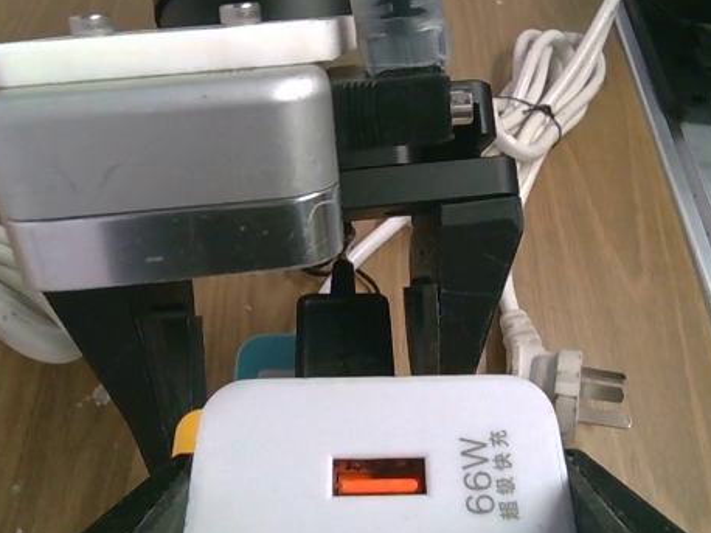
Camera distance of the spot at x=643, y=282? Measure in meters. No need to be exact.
approximately 0.28 m
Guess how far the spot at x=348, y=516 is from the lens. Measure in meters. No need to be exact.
approximately 0.08 m
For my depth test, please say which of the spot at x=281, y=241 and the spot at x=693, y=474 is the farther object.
the spot at x=693, y=474
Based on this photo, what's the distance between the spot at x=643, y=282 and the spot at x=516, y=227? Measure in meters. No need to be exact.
approximately 0.18 m
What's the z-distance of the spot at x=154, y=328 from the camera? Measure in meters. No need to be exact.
approximately 0.14 m
